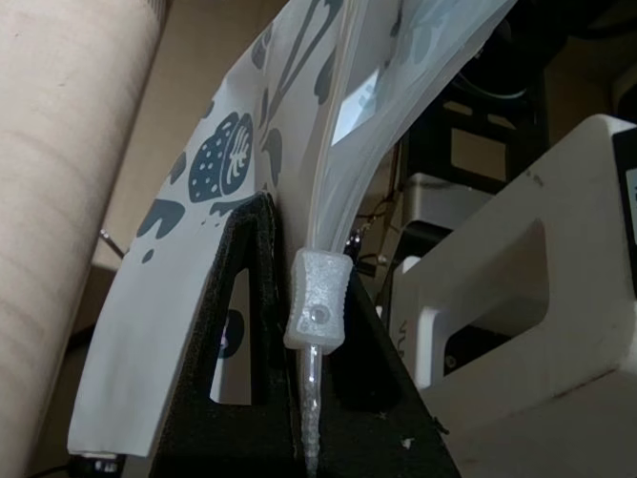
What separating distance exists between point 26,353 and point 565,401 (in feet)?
0.789

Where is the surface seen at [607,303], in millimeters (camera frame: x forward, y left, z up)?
(290, -124, -28)

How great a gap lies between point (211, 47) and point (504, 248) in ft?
3.603

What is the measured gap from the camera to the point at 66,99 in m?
0.270

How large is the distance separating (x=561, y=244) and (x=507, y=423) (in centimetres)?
9.6

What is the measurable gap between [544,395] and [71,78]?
268mm

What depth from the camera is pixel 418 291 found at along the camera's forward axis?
49.3 cm

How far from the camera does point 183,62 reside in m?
1.295

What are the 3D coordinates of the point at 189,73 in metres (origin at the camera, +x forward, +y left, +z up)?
(1.287, 0.273, 0.349)

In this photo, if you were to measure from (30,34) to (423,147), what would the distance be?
1.319ft

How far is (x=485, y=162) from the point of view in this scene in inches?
24.90

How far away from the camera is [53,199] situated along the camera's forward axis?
24.9 centimetres

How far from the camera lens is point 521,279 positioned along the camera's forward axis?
0.414 m

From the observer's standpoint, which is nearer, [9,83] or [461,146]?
[9,83]

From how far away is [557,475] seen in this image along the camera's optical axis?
1.311ft

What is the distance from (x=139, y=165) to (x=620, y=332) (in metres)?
1.003

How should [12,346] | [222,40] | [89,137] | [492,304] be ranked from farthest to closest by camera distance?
1. [222,40]
2. [492,304]
3. [89,137]
4. [12,346]

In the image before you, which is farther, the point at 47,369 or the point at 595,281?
the point at 595,281

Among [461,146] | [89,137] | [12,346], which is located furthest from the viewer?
[461,146]

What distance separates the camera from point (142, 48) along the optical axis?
31.8cm

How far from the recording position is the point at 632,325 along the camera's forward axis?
0.273 metres

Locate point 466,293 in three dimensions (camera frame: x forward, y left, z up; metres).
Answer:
(0.442, -0.099, -0.037)

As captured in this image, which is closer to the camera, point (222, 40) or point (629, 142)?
point (629, 142)
